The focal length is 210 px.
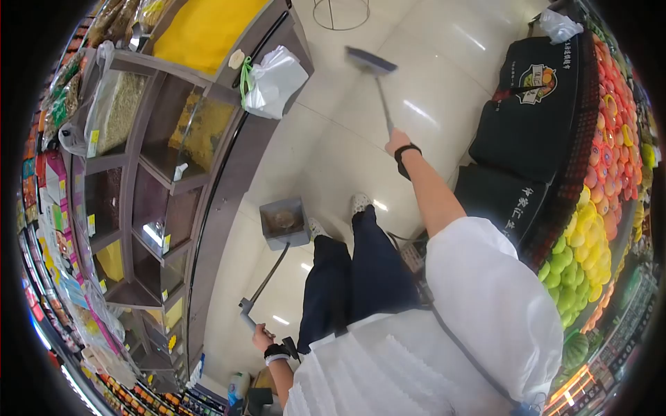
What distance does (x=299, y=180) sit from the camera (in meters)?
1.258

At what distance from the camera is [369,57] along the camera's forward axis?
1050 millimetres

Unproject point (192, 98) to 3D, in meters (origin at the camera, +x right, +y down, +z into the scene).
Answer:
(-0.645, -0.497, 0.635)

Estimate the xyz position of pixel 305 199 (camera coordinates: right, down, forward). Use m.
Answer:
(-0.231, -0.096, 1.275)

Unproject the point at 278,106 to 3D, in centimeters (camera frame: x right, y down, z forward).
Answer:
(-23.7, -39.5, 67.5)

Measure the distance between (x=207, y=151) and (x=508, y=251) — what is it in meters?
0.964

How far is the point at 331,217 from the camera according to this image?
1.321m

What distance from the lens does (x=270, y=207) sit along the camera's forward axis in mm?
1171

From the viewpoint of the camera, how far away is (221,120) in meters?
0.646

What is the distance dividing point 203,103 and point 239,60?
1.303 ft

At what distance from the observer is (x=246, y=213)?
4.077 feet

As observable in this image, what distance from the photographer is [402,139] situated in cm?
51.0

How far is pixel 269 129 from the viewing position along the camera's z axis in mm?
1092

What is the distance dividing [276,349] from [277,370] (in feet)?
0.215

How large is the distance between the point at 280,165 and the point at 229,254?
28.35 inches

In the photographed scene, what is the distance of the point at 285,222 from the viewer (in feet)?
3.992

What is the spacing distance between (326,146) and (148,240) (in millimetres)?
1075
